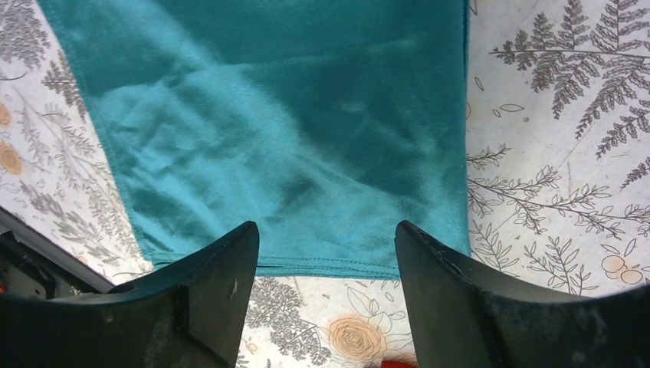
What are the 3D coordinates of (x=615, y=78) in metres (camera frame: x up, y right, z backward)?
(0.044, 0.116, -0.133)

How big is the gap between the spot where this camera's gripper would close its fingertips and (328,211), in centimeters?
4.5

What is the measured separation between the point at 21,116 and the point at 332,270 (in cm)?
26.2

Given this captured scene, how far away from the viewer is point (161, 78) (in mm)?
197

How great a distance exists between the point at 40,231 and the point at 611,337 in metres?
0.40

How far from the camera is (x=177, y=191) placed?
22.6 centimetres

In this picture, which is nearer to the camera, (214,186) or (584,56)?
(584,56)

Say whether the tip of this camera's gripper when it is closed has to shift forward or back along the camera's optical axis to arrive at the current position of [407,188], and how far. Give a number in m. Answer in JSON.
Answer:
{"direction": "forward", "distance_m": 0.025}

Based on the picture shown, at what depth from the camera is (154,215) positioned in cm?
24.0

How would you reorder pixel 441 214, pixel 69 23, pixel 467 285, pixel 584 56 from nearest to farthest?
pixel 467 285 → pixel 584 56 → pixel 441 214 → pixel 69 23

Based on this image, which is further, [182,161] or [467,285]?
[182,161]

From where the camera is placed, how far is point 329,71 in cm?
16.4

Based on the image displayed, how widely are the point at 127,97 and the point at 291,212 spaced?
0.423 ft

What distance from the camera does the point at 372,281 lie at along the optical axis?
20.6 cm

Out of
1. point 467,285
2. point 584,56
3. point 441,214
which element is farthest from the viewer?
point 441,214

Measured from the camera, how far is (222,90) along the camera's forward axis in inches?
7.36

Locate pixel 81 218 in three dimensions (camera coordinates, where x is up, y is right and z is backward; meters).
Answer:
(-0.025, -0.205, -0.273)

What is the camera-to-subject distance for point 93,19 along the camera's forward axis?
0.20 metres

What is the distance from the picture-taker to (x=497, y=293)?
0.07 m

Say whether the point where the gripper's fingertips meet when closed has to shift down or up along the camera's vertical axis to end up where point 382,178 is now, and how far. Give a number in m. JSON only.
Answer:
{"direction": "up", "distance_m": 0.023}

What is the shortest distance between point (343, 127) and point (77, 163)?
0.21 metres

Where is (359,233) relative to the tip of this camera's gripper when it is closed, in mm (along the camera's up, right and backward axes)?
(-8, 19, -44)

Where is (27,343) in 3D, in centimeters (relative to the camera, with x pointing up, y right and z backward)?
(-1.9, -3.7, -4.1)

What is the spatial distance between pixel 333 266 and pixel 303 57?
12.4 centimetres

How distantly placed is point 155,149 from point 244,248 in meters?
0.14

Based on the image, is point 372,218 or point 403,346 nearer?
point 372,218

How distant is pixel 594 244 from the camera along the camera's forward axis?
0.16 metres
